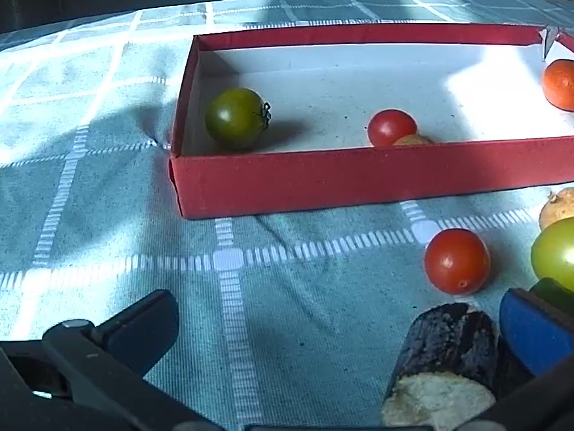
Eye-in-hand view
Would swinging the camera right bring the red box at (419, 173) closer to the middle of the image?
=> yes
In this photo, which edge of the red cherry tomato at (391, 128) faces toward the dark green tomato at (236, 118): left or right?
=> left
Which has fewer pixel columns between it and the image's right edge: the dark green tomato at (236, 118) or the orange at (570, 83)?
=> the orange
For a vector drawn from the red cherry tomato at (391, 128) to the yellow-green tomato at (573, 257) in image coordinates, does its horizontal component point left or right?
=> right
